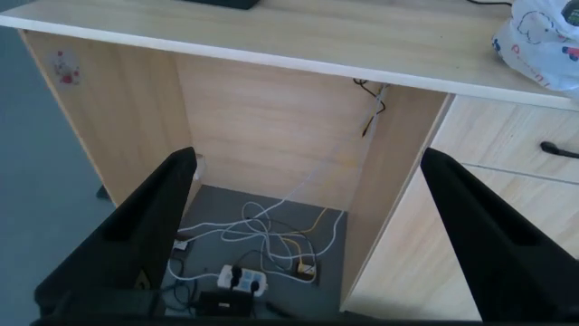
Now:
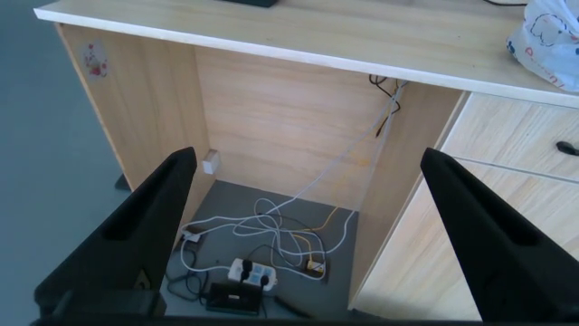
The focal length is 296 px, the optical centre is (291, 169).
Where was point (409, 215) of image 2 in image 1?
[398, 218]
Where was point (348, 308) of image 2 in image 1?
[340, 310]
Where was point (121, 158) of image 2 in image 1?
[100, 169]
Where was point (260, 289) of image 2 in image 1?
[250, 295]
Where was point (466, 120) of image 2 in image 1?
[452, 123]
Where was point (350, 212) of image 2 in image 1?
[339, 212]
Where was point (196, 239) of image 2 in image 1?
[184, 247]
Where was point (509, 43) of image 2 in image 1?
[495, 40]
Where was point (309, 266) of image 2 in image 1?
[300, 269]
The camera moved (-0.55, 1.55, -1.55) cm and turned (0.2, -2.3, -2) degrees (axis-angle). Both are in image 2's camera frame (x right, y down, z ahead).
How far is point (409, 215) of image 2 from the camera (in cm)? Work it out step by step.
Same point in image 1: (398, 218)
Lens distortion: small
Corrected for the turn = (398, 218) rotated by (-0.2, 2.3, 2) degrees = (410, 224)
Disparity in y = 224 − 215 = 9 px, too small to triangulate
Depth by eye ≈ 65.6 cm
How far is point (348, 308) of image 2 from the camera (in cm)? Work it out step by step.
Same point in image 1: (340, 310)
Lens distortion: small
Corrected for the turn = (340, 310) rotated by (-0.2, 2.3, 2) degrees = (347, 314)
Disparity in y = 314 − 308 = 6 px, too small to triangulate
Depth by eye ≈ 107.9 cm
